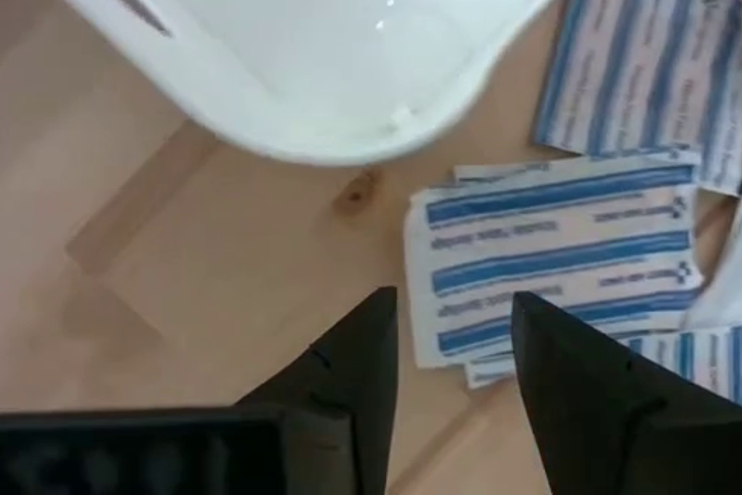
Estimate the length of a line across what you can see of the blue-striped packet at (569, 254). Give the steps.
Real size ~ 8.7 cm
Opposite edges: (408, 281), (692, 234)
Apparent size = sqrt((692 - 408)**2 + (281 - 234)**2) = 288 px
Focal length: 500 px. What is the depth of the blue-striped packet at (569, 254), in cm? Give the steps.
Depth = focal length * real size / apparent size = 500 * 8.7 / 288 = 15.1 cm
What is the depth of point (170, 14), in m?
0.128
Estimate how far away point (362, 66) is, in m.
0.138
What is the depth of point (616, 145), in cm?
14.5
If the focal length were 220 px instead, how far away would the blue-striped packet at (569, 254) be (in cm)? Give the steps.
Depth = focal length * real size / apparent size = 220 * 8.7 / 288 = 6.6 cm
